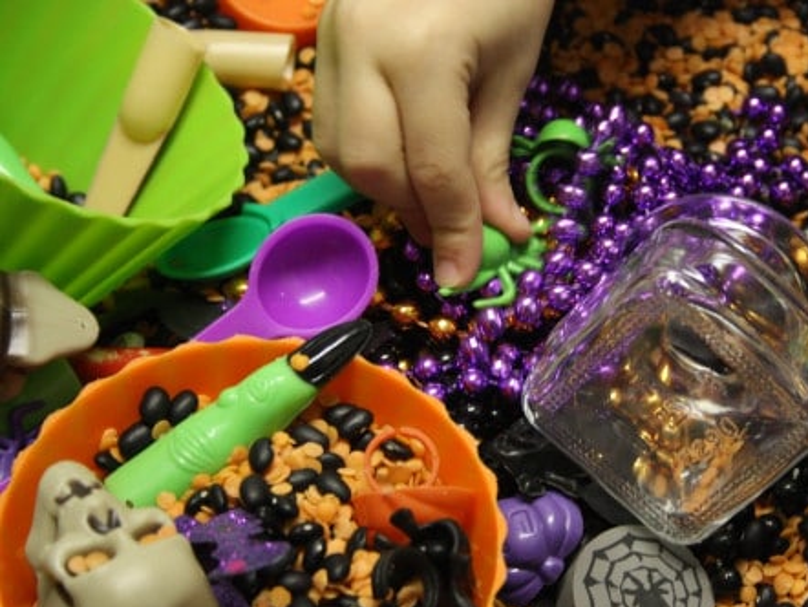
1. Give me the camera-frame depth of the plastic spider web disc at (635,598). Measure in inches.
21.2 in
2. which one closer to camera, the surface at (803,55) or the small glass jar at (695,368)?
The small glass jar at (695,368)
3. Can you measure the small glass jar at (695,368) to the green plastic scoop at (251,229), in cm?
14.4 cm
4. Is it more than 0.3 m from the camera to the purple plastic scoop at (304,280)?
Yes
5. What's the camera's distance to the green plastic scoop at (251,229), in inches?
23.4 in
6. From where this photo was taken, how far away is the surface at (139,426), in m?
0.524 m
